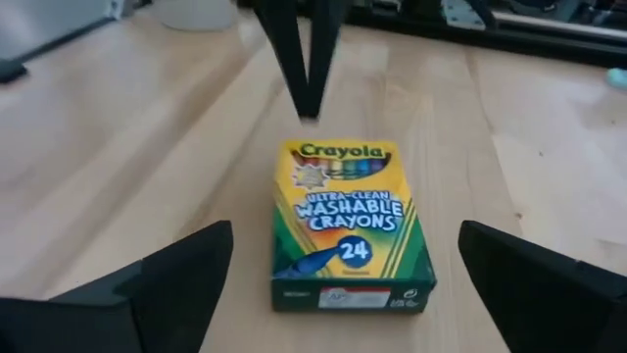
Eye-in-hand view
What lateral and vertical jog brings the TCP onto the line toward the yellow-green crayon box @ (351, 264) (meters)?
0.005 metres to the right, then 0.026 metres down
